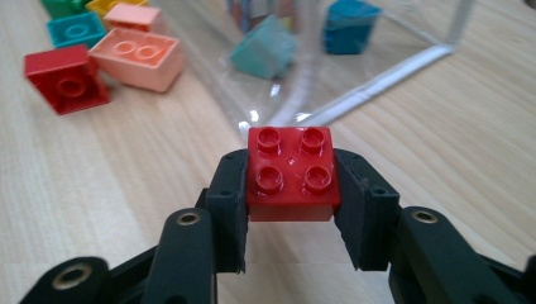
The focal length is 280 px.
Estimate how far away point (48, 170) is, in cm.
14.9
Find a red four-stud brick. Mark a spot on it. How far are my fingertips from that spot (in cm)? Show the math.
Where the fingertips would meet: at (289, 168), depth ≈ 11.2 cm
Red four-stud brick: at (291, 172), depth ≈ 9.4 cm
Ahead = object depth − fingertip depth = 9.4 − 11.2 = -1.8 cm
Right of the fingertips ≈ -0.1 cm
Down from the fingertips ≈ 0.1 cm
Total distance = √(ahead² + right² + down²) = √((-1.8)² + (-0.1)² + 0.1²) = 1.8 cm
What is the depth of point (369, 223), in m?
0.072
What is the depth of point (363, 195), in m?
0.073
